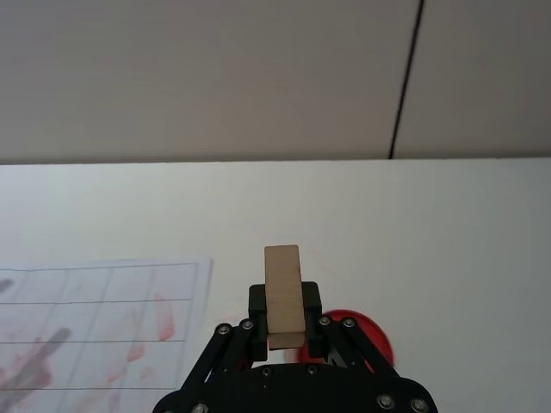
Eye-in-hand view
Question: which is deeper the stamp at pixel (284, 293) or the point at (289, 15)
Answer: the point at (289, 15)

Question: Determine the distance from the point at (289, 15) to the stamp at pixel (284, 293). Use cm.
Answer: 21.6 cm

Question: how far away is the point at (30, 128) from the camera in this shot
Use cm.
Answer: 37.8 cm

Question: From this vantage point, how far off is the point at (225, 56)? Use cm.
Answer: 29.4 cm

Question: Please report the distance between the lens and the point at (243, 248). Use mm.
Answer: 306 mm

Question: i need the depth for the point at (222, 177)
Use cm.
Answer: 36.2 cm

